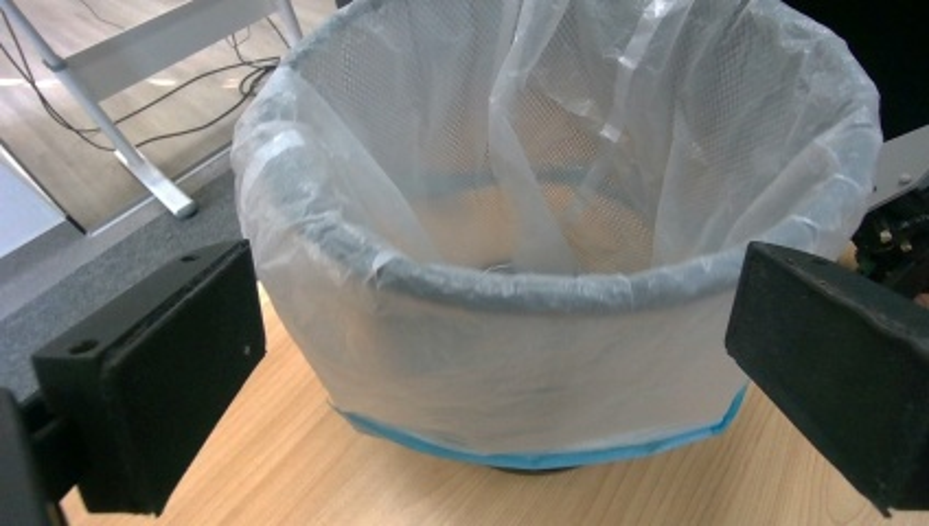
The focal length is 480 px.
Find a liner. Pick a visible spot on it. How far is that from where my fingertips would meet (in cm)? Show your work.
Where the fingertips would meet: at (506, 271), depth ≈ 11.2 cm
Liner: at (515, 362), depth ≈ 15.1 cm
Ahead = object depth - fingertip depth = 15.1 - 11.2 = 3.9 cm
Right of the fingertips ≈ 0.6 cm
Down from the fingertips ≈ 2.9 cm
Distance = √(ahead² + right² + down²) = √(3.9² + 0.6² + 2.9²) = 4.9 cm
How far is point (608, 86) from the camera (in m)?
0.282
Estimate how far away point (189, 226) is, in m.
1.457
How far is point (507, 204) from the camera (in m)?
0.365
